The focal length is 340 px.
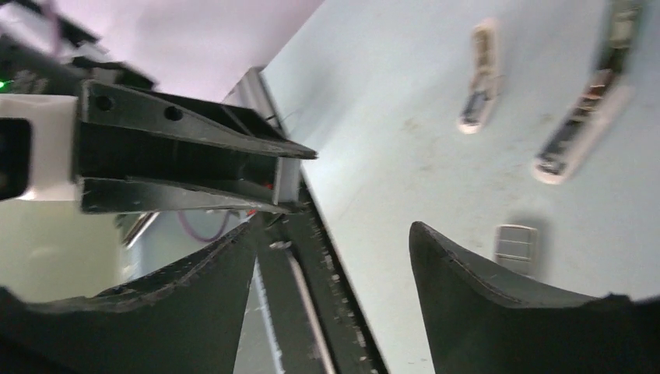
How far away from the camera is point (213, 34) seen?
0.679 meters

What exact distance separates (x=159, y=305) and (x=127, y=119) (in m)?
0.143

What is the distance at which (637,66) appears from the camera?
288 millimetres

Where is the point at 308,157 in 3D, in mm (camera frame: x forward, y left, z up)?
(189, 14, 17)

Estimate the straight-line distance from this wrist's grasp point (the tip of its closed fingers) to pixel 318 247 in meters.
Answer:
0.303

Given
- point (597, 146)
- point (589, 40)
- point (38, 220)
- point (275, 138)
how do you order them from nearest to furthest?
point (275, 138) < point (597, 146) < point (589, 40) < point (38, 220)

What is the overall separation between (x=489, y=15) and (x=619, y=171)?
0.785 feet

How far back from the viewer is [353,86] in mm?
514

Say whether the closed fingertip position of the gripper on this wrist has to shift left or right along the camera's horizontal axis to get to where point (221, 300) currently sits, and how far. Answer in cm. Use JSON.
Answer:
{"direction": "left", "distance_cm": 3.4}

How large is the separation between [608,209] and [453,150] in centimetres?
14.9

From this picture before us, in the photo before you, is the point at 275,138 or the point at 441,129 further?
the point at 441,129

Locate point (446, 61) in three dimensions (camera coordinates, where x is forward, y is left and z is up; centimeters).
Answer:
(41.8, -14.2, 15.7)

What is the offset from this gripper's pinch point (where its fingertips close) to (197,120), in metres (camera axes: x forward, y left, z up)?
(0.033, 0.073, 0.055)

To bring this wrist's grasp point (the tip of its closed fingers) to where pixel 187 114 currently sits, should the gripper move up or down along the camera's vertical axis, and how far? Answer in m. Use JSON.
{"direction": "up", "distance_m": 0.057}

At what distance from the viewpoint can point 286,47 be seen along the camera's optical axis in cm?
68.7

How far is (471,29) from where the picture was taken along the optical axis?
0.411 meters

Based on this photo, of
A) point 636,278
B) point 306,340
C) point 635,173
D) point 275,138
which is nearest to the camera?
point 275,138

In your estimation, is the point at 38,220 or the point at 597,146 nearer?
the point at 597,146

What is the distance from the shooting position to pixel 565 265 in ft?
0.892

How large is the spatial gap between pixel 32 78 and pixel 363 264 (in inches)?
13.13

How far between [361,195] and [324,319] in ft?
0.516

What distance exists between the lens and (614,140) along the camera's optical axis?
28.0 cm

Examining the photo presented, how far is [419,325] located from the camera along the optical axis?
1.079 ft

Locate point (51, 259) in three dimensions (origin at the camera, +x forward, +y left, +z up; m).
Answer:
(1.690, 1.436, -0.366)

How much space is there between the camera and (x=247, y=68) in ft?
2.479

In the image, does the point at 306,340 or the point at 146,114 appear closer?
the point at 146,114

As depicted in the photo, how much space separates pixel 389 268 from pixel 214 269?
0.975 ft
